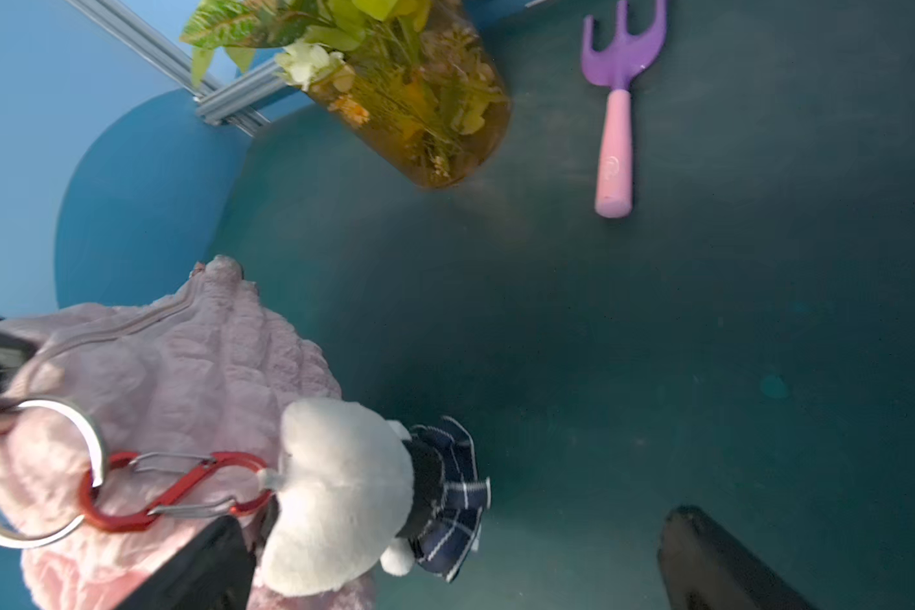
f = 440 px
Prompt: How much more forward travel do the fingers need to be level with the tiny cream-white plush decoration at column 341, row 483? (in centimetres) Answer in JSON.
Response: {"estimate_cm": 6.3}

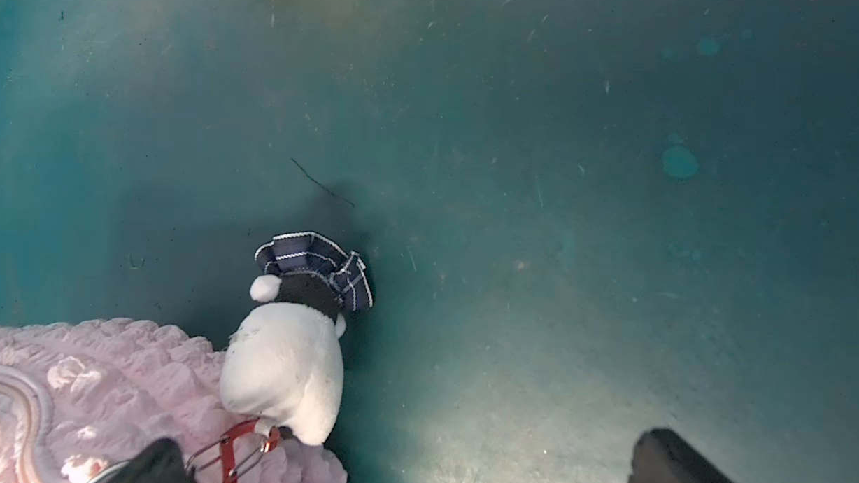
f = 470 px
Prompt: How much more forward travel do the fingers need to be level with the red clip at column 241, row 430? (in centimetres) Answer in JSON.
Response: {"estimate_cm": 7.8}

